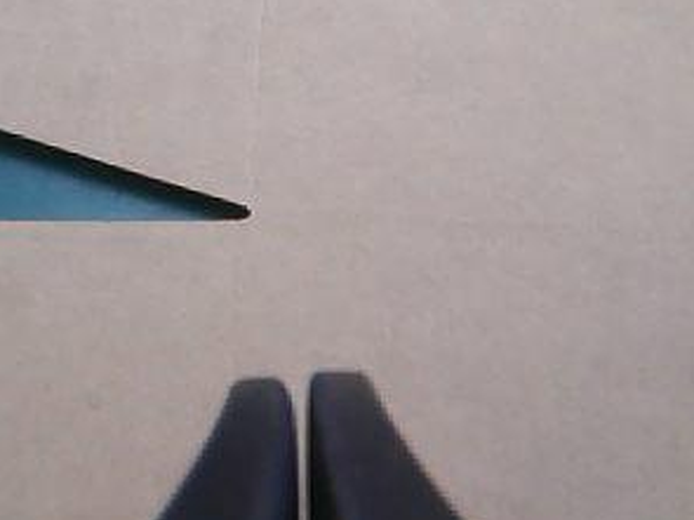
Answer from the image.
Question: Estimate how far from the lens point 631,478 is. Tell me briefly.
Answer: About 251 mm from the camera.

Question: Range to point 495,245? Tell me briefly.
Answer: The camera is 271 mm from point 495,245.

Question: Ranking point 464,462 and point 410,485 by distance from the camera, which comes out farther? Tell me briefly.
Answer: Point 464,462 is the farther one.

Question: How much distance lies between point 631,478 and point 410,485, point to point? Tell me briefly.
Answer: 167 mm

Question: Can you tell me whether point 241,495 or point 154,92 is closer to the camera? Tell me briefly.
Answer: It's point 241,495.

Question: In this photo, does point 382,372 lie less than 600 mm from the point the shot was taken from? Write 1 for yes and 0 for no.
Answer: 1

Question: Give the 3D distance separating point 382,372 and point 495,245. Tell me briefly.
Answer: I get 43 mm.

